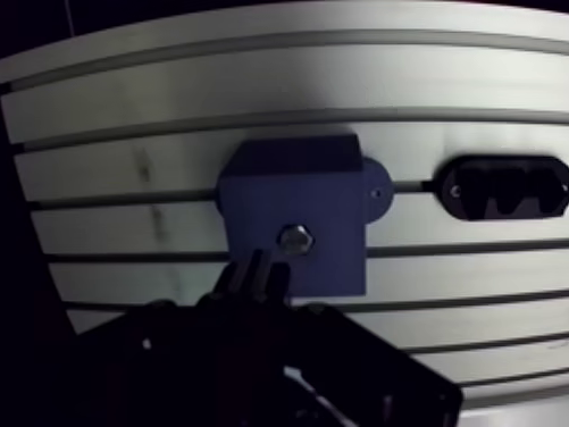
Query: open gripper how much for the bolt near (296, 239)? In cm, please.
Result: approximately 1.9 centimetres
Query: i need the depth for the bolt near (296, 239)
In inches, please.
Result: approximately 9.0 inches
